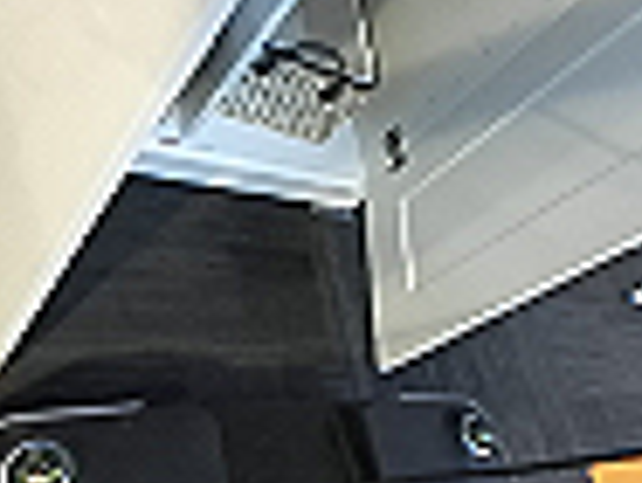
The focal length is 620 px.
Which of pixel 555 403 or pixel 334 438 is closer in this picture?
pixel 334 438

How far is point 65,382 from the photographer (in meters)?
0.823

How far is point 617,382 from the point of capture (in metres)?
1.515

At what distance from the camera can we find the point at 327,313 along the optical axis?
44.26 inches

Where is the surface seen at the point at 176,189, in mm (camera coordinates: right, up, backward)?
(-244, 87, -1070)

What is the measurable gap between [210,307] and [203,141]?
267 mm

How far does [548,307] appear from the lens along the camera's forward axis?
1.515 metres

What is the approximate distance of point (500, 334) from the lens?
1.357 m

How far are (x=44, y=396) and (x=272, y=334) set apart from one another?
1.187ft

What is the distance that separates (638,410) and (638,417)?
0.066 feet

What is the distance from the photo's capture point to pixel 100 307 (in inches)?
35.36

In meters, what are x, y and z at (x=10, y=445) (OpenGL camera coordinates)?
(-0.249, -0.165, -0.508)

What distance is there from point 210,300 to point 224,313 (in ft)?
0.103

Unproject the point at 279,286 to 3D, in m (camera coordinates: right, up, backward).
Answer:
(-0.071, -0.079, -1.094)

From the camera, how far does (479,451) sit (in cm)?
78.9

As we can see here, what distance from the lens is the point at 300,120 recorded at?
1008mm

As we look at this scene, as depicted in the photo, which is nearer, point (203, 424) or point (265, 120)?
point (203, 424)

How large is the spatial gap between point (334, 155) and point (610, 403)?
0.938 meters

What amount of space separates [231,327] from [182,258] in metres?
0.136

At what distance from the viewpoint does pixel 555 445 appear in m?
1.288

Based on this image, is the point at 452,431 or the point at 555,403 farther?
the point at 555,403
